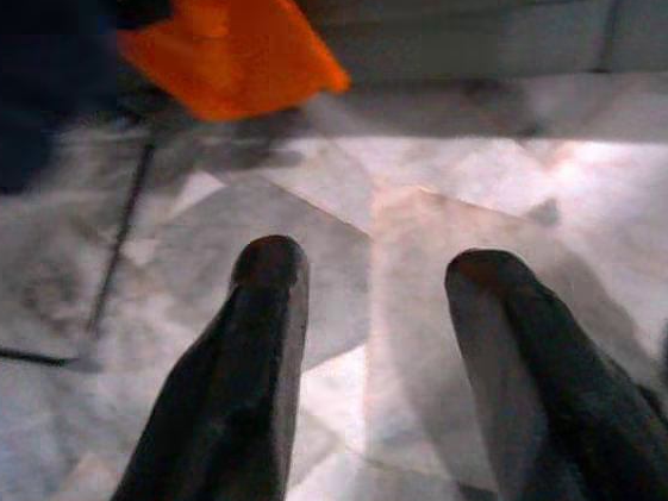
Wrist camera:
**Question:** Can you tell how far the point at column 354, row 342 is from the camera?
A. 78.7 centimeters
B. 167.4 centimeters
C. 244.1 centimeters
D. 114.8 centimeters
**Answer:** A

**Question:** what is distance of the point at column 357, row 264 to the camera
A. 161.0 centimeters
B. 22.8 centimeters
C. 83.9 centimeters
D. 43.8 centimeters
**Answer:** C

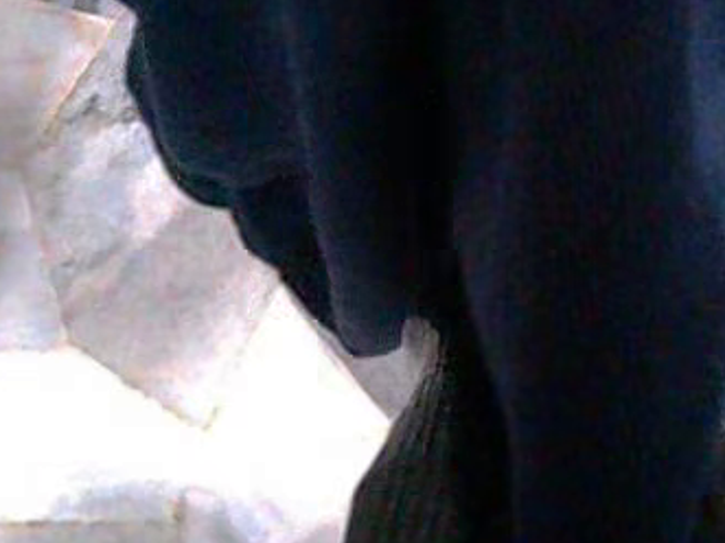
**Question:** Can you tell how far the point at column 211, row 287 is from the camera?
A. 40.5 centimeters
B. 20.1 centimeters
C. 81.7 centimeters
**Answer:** C

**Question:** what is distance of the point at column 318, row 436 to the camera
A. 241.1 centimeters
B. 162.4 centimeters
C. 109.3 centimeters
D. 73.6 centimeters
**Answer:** D

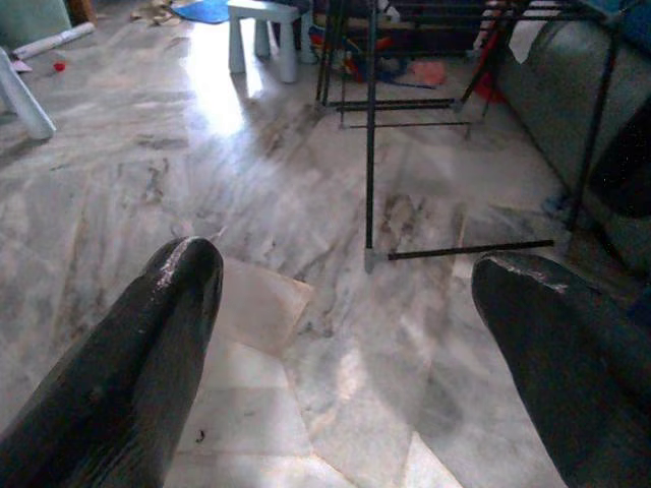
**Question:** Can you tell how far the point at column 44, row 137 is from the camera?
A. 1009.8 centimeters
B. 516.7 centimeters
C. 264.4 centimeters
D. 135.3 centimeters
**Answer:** D

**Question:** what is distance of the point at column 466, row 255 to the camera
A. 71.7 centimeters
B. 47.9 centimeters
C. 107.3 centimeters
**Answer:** C

